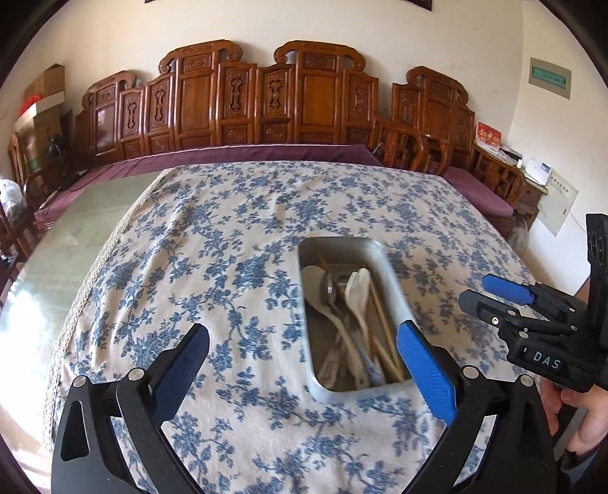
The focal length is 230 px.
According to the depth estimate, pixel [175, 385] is 3 inches from the camera.
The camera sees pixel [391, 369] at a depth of 9 inches.
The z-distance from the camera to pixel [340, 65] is 39 inches.
